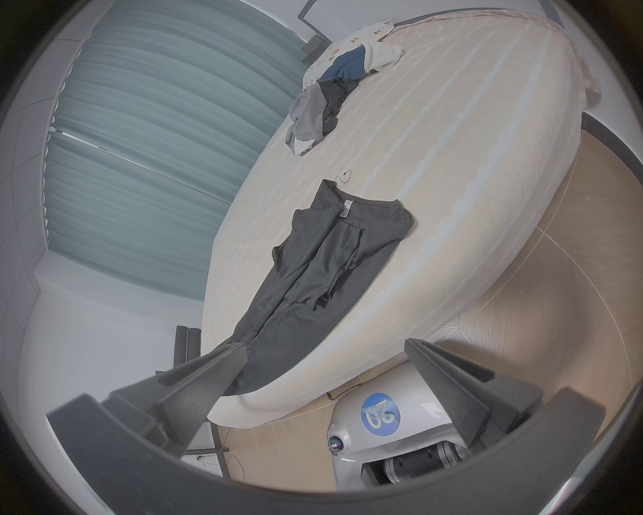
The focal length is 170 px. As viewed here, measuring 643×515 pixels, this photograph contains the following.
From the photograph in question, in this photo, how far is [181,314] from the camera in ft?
6.385

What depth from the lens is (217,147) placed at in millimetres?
1263

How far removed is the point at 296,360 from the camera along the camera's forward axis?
0.866 feet

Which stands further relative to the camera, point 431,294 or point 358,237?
point 358,237

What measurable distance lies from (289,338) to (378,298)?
17.0 centimetres

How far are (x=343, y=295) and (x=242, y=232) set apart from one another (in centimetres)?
65.8

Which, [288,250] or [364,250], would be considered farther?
[288,250]

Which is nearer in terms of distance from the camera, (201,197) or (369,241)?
(369,241)

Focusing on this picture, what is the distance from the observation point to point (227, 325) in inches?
22.27

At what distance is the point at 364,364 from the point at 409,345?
0.718 ft

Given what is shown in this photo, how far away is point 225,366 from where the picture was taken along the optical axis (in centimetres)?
6.9

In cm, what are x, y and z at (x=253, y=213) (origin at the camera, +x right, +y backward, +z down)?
(-29.2, -70.7, -18.9)

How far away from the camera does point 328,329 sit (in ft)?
0.770

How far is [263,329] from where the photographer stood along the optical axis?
0.352 m

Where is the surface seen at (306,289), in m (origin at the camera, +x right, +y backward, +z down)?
(-0.024, -0.273, 0.051)

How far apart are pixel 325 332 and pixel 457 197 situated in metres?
0.243

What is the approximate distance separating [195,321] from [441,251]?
281.1cm

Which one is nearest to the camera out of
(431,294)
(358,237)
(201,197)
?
(431,294)

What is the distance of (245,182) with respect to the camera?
1242 millimetres

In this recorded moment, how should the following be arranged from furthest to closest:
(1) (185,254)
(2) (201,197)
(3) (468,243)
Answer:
1. (1) (185,254)
2. (2) (201,197)
3. (3) (468,243)

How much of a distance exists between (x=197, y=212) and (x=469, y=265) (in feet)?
6.852

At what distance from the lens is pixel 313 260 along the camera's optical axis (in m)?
0.292

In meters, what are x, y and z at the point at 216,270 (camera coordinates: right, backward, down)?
(-0.653, -0.984, 0.076)
